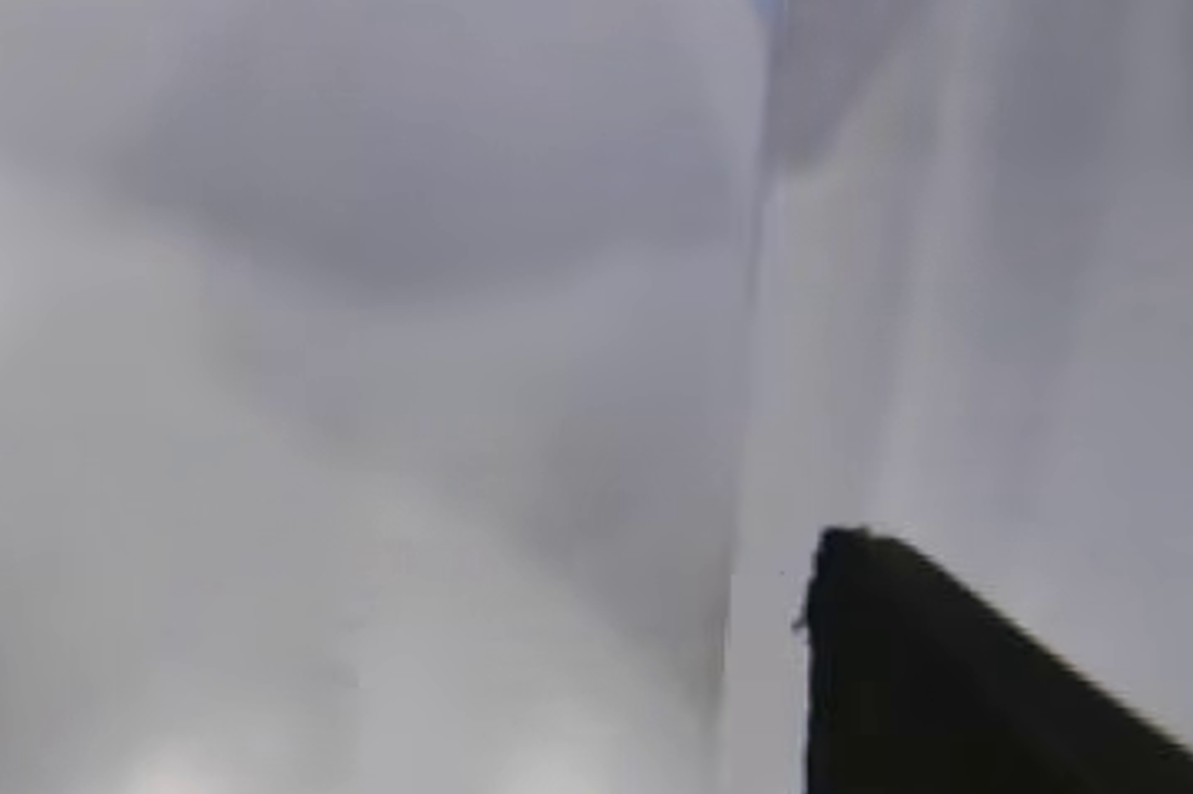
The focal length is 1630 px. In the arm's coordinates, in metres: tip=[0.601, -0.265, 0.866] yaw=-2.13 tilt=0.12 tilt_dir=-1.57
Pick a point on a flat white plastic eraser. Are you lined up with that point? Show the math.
Flat white plastic eraser: pixel (310, 529)
Where the gripper would land: (351, 643)
Gap right in the picture ≈ -0.003 m
Gap up in the picture ≈ 0.011 m
Picture right, in the arm's axes = (cos(yaw), sin(yaw)) = (cos(-2.13), sin(-2.13)) = (-0.531, -0.848)
Picture up, in the arm's axes = (-sin(yaw), cos(yaw)) = (0.848, -0.531)
Move = gap right × picture right + gap up × picture up = -0.003 × (-0.531, -0.848) + 0.011 × (0.848, -0.531) = (0.011, -0.003) m
Goal = tip + move = (0.601, -0.265) + (0.011, -0.003) = (0.612, -0.268) m
Length of the move = √(0.011² + (-0.003)²) = 0.011 m
Lined up (within 0.02 m)? 0.011 < 0.02, so yes
